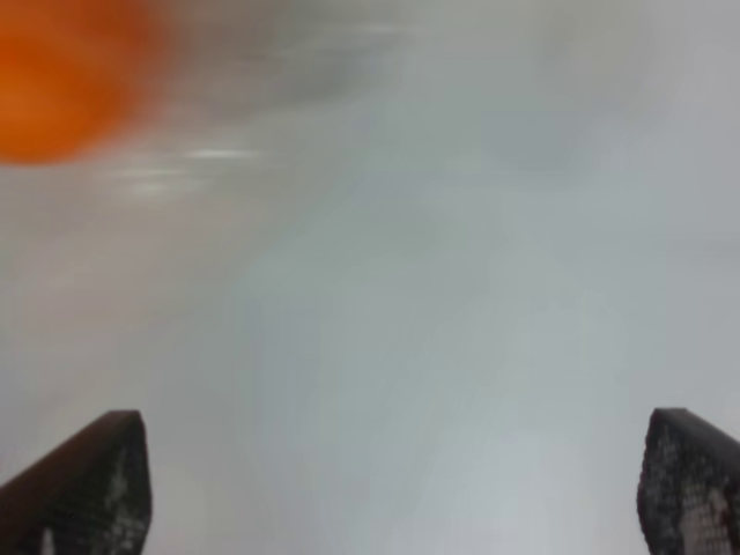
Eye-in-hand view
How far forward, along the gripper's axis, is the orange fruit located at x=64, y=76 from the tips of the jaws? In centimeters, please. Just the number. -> 10.3
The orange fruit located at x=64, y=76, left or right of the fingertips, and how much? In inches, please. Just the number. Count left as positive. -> +3.5
